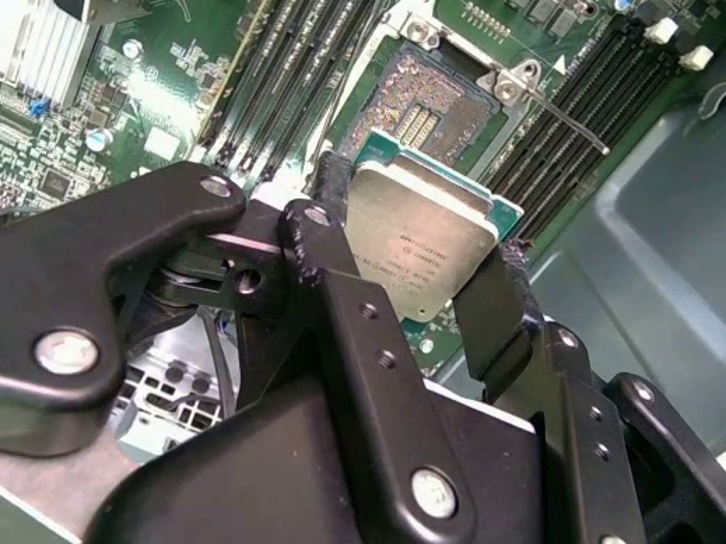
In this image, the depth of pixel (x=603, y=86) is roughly nine inches.
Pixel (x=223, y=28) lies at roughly nine inches from the camera.
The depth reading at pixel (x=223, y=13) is nine inches.
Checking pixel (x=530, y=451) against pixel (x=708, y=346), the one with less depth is pixel (x=530, y=451).
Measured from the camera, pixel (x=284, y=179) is ten inches away.
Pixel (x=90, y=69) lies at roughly nine inches from the camera.
